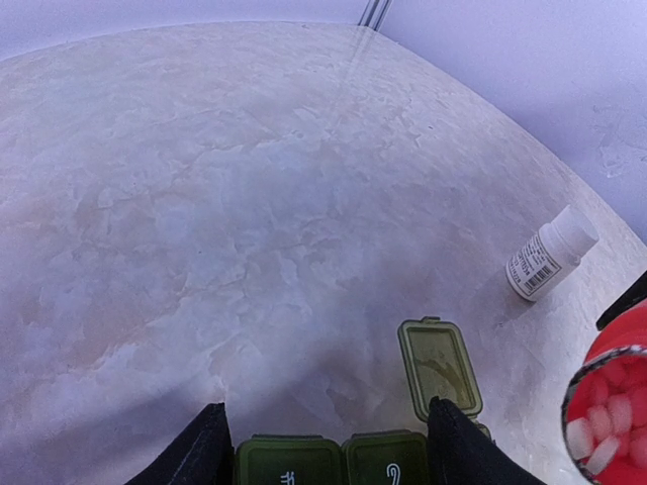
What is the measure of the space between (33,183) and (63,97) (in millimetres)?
86

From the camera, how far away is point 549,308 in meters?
0.203

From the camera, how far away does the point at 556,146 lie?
52.6 centimetres

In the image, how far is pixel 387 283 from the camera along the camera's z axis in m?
0.169

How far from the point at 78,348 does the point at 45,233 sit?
55mm

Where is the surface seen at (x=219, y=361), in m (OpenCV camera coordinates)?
(-0.036, 0.041, 0.117)

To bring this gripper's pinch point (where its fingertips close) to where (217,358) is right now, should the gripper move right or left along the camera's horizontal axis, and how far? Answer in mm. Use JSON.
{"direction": "left", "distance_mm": 39}

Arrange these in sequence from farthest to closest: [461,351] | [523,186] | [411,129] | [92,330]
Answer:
[523,186] > [411,129] > [461,351] > [92,330]

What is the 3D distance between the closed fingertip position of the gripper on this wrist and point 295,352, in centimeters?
3.8

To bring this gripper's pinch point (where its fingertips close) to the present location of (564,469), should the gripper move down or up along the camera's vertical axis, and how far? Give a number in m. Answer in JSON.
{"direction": "down", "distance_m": 0.063}

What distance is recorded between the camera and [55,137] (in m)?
0.153

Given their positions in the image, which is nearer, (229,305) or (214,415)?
(214,415)

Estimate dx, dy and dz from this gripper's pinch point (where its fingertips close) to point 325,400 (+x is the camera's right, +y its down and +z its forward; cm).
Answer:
(-0.1, 0.6, 2.6)

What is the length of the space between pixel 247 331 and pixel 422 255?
0.349ft

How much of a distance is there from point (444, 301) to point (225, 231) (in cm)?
11.2

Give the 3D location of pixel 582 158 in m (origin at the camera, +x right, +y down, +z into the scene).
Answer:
(0.454, -0.149, 0.502)

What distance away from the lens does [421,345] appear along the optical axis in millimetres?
125

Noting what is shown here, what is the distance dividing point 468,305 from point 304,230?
9.5 centimetres

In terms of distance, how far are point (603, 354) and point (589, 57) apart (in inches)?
24.30

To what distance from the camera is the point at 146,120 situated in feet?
0.613

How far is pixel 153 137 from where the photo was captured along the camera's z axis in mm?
179

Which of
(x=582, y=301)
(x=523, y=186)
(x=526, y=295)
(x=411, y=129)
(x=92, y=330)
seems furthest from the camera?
(x=523, y=186)

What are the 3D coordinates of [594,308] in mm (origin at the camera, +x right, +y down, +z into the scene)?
(218, 53, 227)

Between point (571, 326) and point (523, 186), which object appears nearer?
point (571, 326)

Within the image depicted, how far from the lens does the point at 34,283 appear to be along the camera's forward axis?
0.105 m

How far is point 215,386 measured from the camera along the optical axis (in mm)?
110

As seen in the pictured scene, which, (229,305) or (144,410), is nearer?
(144,410)
